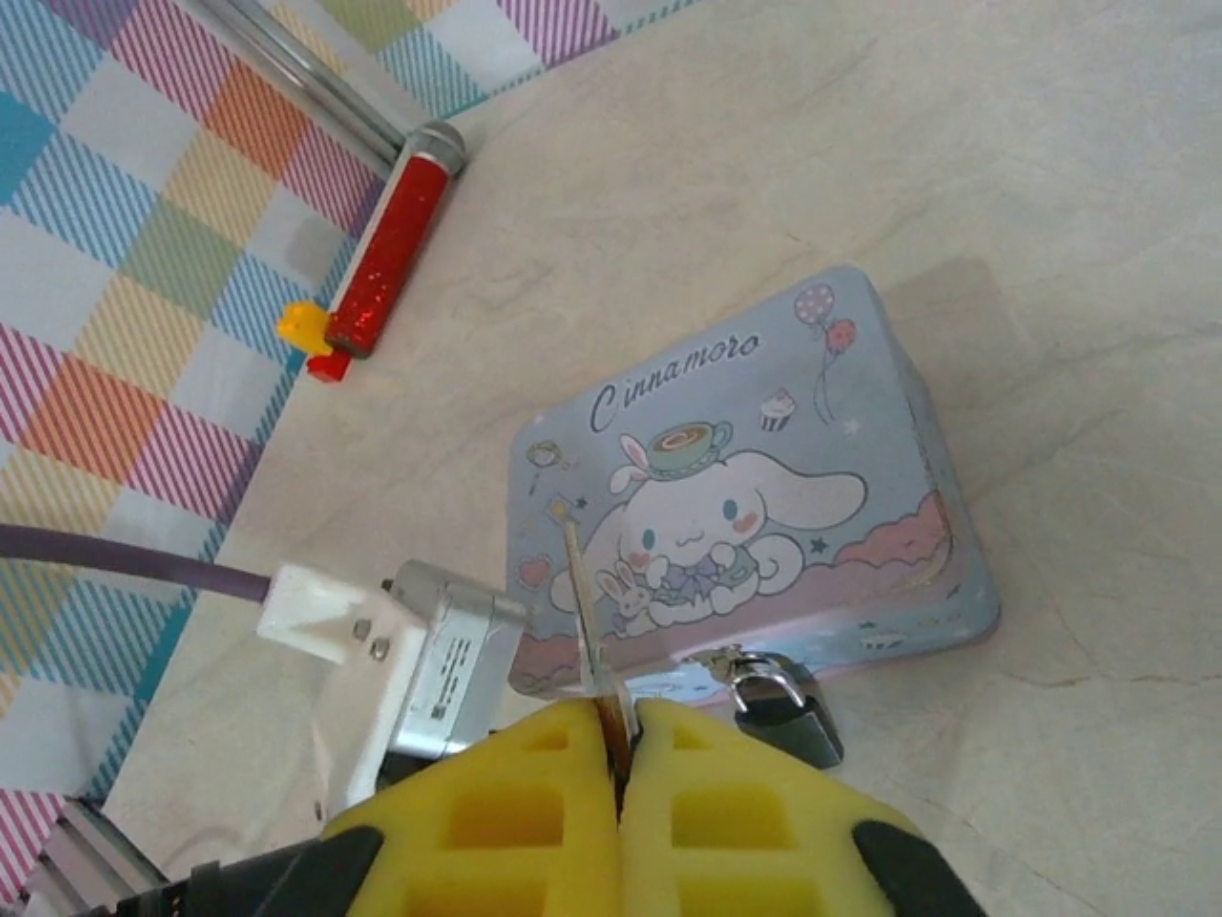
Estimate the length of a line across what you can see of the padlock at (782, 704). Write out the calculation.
True span ≈ 4.3 cm
Edge pixels: (730, 679), (835, 730)
Span in pixels = √((835 − 730)² + (730 − 679)²) = 117 px
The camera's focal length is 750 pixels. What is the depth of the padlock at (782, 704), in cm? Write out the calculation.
Depth = focal length × true span ÷ span in pixels = 750 × 4.3 ÷ 117 = 27.6 cm
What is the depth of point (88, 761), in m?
0.656
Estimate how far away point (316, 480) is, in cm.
61.5
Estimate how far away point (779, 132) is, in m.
0.447
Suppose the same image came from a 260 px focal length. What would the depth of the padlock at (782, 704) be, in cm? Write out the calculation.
Depth = focal length × true span ÷ span in pixels = 260 × 4.3 ÷ 117 = 9.6 cm
